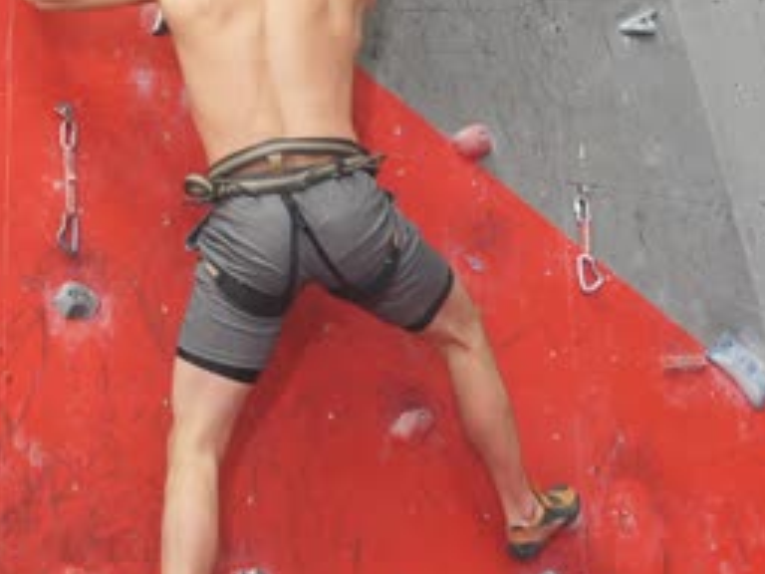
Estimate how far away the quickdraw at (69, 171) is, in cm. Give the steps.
Opposite edges: (67, 103), (69, 256)
Actual size: about 31.8 cm
Size in the image = sqrt((69 - 67)^2 + (256 - 103)^2) = 153 px
Focal length: about 1380 px
Distance from the camera = focal length * actual size / size in the image = 1380 * 31.8 / 153 = 286.8 cm
